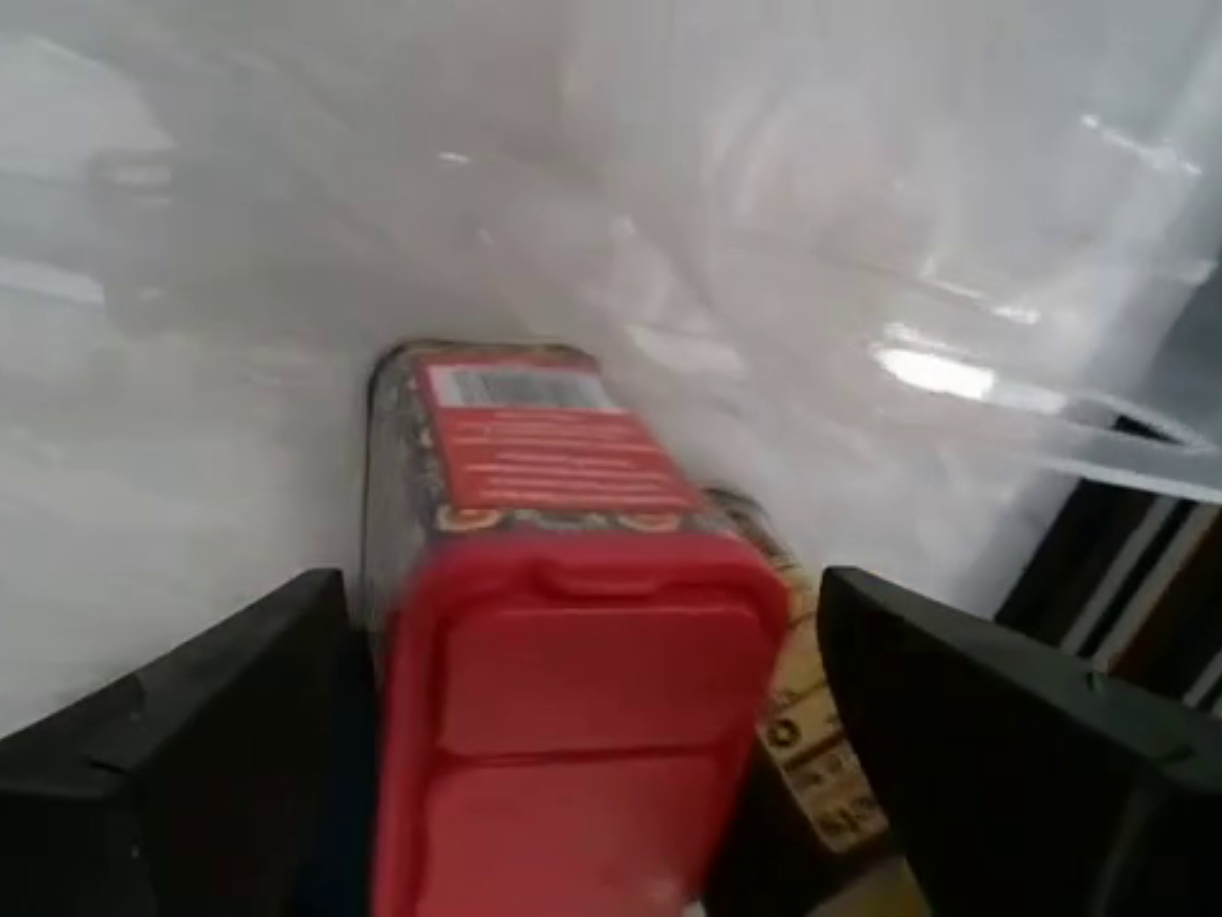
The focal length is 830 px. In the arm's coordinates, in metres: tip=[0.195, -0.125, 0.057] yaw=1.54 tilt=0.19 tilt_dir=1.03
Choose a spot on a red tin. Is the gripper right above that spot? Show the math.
Red tin: pixel (558, 587)
Going straight down, the gripper lands at: (590, 603)
Gap right in the image ≈ -0.007 m
Gap up in the image ≈ 0.014 m
Image right, in the arm's axes = (cos(yaw), sin(yaw)) = (cos(1.54), sin(1.54)) = (0.031, 1.000)
Image up, in the arm's axes = (-sin(yaw), cos(yaw)) = (-1.000, 0.031)
Move = gap right × image right + gap up × image up = -0.007 × (0.031, 1.000) + 0.014 × (-1.000, 0.031) = (-0.014, -0.007) m
Target = tip + move = (0.195, -0.125) + (-0.014, -0.007) = (0.181, -0.132) m
Length of the move = √((-0.014)² + (-0.007)²) = 0.016 m
Lined up (within 0.02 m)? 0.016 < 0.02, so yes
